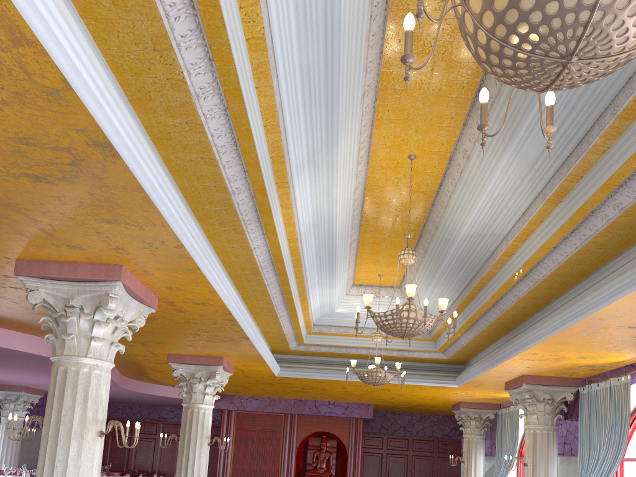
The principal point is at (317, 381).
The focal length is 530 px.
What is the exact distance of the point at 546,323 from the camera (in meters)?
6.65

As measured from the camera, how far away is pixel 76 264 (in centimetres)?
509

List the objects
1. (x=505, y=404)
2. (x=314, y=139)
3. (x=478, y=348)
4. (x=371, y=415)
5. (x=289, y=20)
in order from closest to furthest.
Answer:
1. (x=289, y=20)
2. (x=314, y=139)
3. (x=478, y=348)
4. (x=505, y=404)
5. (x=371, y=415)

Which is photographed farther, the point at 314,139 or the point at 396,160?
the point at 396,160

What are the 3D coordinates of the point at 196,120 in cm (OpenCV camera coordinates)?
(-84, -180, 367)

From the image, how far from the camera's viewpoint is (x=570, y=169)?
14.9ft

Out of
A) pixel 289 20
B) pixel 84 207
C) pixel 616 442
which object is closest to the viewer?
pixel 289 20

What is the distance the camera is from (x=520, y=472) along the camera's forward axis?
13826mm

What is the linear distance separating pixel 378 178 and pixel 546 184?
2102 mm

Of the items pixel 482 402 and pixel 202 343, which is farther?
pixel 482 402

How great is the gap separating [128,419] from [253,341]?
476 inches

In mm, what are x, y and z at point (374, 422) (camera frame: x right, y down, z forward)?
(1986, 1438, 18589)

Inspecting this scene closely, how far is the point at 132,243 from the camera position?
4.50 m

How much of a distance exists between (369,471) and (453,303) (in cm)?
1039

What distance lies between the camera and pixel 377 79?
187 inches

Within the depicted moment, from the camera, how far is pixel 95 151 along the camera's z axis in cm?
311

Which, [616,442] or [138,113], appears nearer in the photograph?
[138,113]

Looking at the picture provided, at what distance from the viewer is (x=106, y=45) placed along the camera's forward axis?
303cm

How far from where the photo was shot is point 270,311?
8.52 metres

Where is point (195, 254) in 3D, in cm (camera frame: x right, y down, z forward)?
(-109, -113, 473)

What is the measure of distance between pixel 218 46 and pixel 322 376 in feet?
28.9

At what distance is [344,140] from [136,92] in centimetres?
219

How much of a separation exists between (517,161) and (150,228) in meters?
3.44
